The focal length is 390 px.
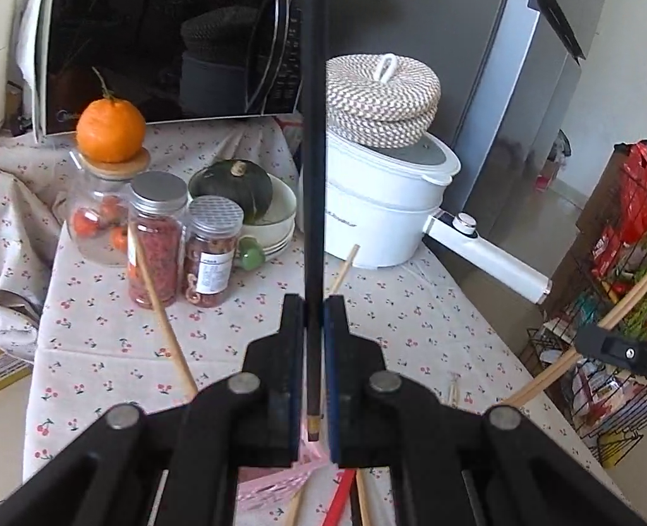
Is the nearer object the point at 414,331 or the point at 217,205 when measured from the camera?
the point at 217,205

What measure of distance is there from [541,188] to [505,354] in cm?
222.7

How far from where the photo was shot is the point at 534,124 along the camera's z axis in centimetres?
81.9

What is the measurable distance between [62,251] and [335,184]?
1.226 ft

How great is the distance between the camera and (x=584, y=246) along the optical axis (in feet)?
3.306

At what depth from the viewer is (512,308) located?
1165 millimetres

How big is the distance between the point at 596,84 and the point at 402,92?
2637 mm

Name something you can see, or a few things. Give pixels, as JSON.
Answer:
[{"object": "black chopstick", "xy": [314, 116]}]

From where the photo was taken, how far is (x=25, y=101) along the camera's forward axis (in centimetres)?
42.9

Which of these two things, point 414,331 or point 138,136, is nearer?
point 138,136

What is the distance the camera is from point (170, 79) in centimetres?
47.9

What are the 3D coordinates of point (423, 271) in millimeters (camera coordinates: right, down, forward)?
(164, 16, 625)

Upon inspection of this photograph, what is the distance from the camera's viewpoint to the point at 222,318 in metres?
0.434

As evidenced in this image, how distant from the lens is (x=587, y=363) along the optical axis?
1.759 ft

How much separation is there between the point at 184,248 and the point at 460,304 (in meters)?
0.415

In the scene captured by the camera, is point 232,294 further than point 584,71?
No

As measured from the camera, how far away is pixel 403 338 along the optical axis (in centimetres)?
49.5

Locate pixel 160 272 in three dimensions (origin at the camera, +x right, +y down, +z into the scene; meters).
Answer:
(-0.168, 0.013, 0.379)
